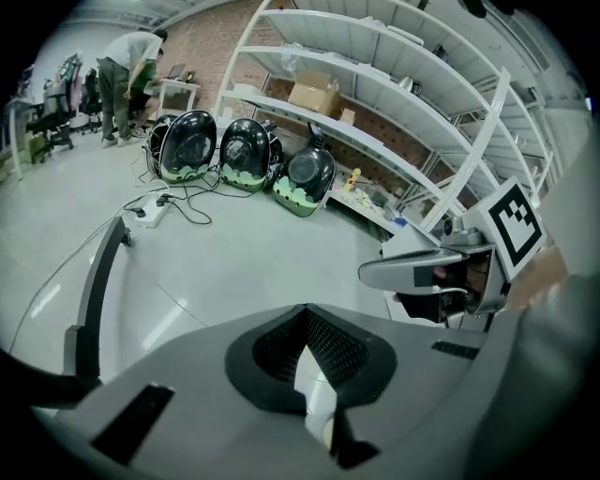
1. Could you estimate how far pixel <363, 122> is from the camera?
1.189 m.
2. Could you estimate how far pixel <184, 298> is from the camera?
0.300 m.
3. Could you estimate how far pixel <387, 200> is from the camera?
1.369 m.
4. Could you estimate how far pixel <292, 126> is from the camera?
1.404 m.
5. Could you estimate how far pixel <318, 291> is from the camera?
0.509 m.
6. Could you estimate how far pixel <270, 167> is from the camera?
0.880 m.
